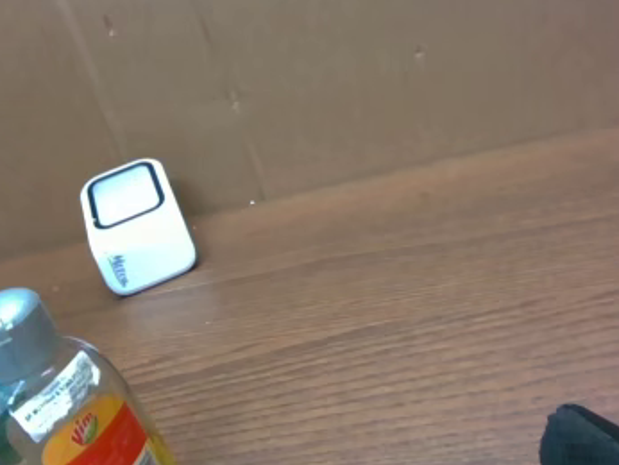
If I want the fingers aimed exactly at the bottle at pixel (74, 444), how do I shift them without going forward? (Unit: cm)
left by 8 / down by 10
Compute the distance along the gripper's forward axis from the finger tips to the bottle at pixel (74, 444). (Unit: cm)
10
